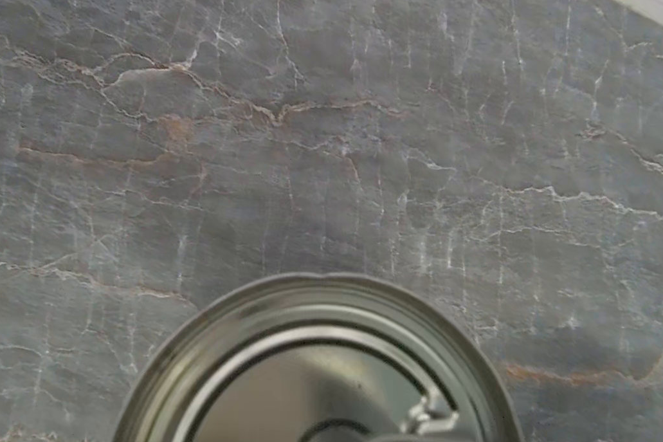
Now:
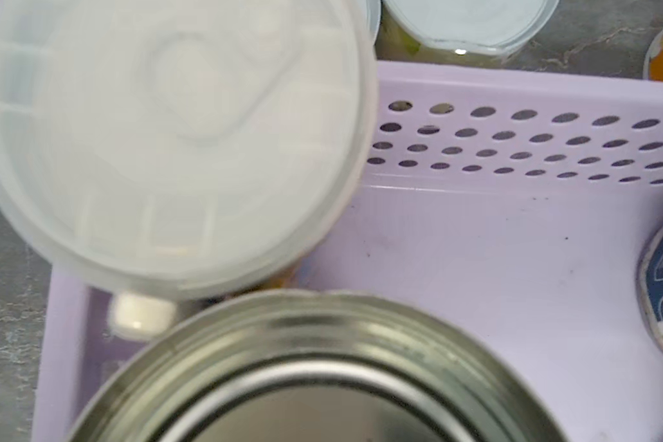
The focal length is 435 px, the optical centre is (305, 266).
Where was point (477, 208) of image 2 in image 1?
out of view
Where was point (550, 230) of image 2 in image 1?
out of view
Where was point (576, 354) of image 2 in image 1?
out of view
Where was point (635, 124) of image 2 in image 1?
out of view
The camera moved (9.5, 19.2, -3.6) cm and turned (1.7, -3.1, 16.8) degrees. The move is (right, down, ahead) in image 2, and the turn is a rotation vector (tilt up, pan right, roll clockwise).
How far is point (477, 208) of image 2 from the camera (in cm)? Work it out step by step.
Match in image 1: out of view, so can't triangulate
Estimated depth ≈ 21.5 cm
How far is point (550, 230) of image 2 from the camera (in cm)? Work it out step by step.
Match in image 1: out of view, so can't triangulate
Estimated depth ≈ 21.5 cm
